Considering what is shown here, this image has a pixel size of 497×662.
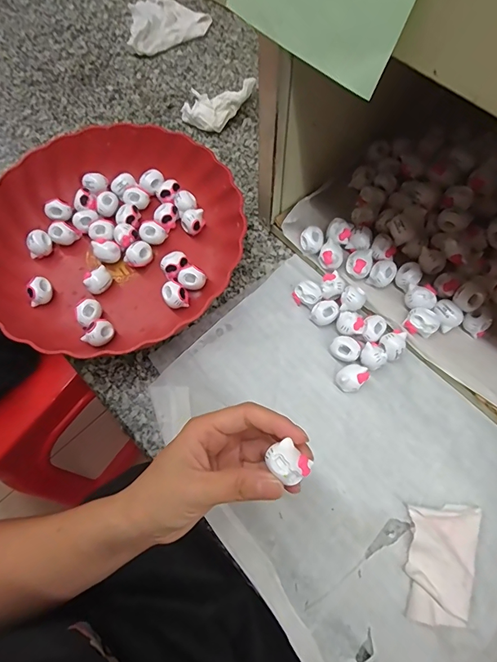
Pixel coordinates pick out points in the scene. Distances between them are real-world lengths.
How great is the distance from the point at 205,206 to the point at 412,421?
0.285m

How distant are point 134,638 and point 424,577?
0.243 m

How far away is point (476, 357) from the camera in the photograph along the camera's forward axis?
341 millimetres

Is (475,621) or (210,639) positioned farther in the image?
(210,639)

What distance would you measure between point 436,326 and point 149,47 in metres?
0.504

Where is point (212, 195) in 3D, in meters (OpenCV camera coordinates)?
(-0.036, -0.138, 0.412)

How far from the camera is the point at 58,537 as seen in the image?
27.4 centimetres

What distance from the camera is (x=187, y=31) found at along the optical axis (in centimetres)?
54.7

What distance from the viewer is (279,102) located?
0.282 metres

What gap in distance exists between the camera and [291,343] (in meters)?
0.364

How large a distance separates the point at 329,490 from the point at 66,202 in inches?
14.74

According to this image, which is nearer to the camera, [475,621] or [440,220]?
[475,621]

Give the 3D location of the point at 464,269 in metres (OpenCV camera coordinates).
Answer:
(0.188, -0.054, 0.355)

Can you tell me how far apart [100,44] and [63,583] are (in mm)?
636

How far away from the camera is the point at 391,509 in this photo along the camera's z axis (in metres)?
0.308

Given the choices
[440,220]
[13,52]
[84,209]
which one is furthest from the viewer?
[13,52]

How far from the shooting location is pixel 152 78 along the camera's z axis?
0.520m

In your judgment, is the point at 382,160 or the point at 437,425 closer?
the point at 437,425

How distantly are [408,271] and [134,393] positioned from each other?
26.2 centimetres

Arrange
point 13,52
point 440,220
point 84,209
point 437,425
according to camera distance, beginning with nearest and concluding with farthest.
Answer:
point 437,425 → point 440,220 → point 84,209 → point 13,52

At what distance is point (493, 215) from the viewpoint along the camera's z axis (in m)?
0.375

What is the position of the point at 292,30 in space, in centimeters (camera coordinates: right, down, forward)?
(2.2, -15.2, 20.6)

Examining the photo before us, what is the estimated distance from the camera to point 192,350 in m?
0.357
